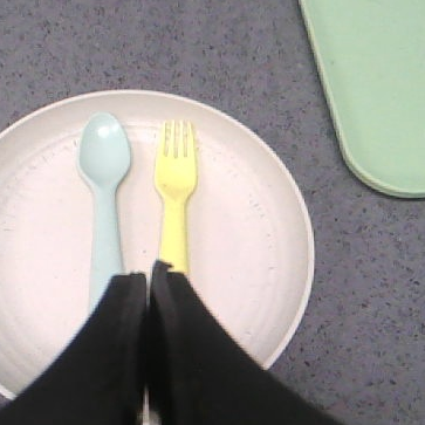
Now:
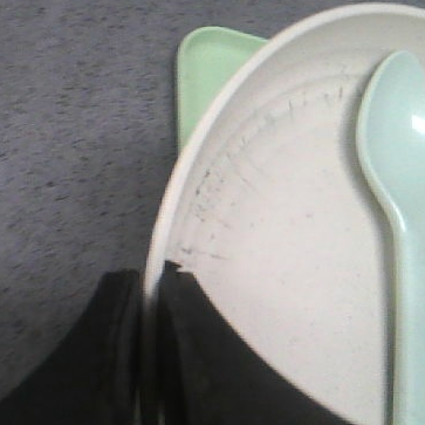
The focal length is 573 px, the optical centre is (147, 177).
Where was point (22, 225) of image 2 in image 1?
[199, 72]
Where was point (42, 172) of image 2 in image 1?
[205, 41]
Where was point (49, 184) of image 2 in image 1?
[212, 46]
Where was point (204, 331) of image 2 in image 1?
on the gripper
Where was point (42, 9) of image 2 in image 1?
out of view
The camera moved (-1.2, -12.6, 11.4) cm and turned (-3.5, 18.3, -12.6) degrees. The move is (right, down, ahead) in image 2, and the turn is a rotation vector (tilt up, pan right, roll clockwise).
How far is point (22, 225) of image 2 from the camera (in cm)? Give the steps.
In image 1: (199, 72)
Lens distortion: small
Corrected for the turn = (199, 72) rotated by (3.5, -18.3, 12.6) degrees = (41, 27)
Parallax in y = 27 - 225 = -198 px
Pixels from centre = 27 - 177 = -150 px
Depth = (focal length * move down - pixels from centre * move ahead) / parallax = (573 * (-12.6) - (-150) * 11.4) / (-198) = (-7219.8 - (-1710)) / (-198) = -5509.8 / (-198) = 27.8 cm
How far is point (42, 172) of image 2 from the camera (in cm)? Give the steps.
In image 1: (205, 41)
Lens distortion: small
Corrected for the turn = (205, 41) rotated by (3.5, -18.3, 12.6) degrees = (54, -2)
Parallax in y = -2 - 172 = -174 px
Pixels from centre = -2 - 177 = -179 px
Depth = (focal length * move down - pixels from centre * move ahead) / parallax = (573 * (-12.6) - (-179) * 11.4) / (-174) = (-7219.8 - (-2040.6)) / (-174) = -5179.2 / (-174) = 29.8 cm
